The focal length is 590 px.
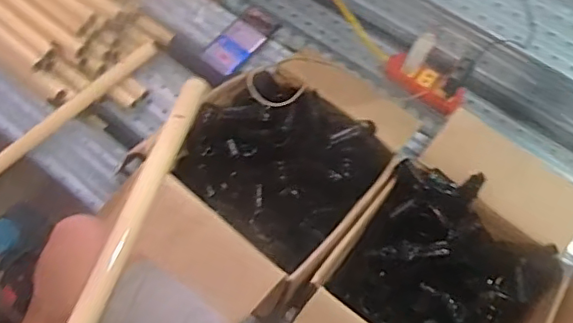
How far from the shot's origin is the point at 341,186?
0.958 m

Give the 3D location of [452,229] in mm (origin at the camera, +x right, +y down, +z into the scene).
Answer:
(263, 106, 949)

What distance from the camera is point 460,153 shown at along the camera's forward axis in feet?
3.158

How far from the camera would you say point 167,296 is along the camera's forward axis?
0.618 metres

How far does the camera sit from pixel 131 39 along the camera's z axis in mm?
1108

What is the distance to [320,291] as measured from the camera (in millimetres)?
795

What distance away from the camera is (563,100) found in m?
1.099

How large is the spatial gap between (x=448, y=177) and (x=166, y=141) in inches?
19.50

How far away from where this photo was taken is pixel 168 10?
43.75 inches

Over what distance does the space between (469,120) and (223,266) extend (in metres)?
0.467

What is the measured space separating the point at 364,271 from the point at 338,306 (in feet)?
0.528

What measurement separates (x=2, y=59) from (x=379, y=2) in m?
0.964

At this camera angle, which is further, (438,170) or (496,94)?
(496,94)

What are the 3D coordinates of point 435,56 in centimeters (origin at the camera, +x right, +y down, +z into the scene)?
(30.2, -21.4, 118.8)

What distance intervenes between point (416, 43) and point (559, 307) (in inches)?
19.92

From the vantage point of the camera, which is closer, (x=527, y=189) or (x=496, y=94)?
(x=527, y=189)

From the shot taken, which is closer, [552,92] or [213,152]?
[213,152]

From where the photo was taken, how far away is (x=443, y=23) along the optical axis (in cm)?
107.7

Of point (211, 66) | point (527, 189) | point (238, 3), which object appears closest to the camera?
point (527, 189)

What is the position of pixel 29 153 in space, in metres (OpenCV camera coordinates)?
(-0.426, -0.015, 0.971)

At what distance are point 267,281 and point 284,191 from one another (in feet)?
0.676

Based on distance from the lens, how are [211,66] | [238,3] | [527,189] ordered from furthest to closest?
[238,3], [211,66], [527,189]

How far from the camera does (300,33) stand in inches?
48.98
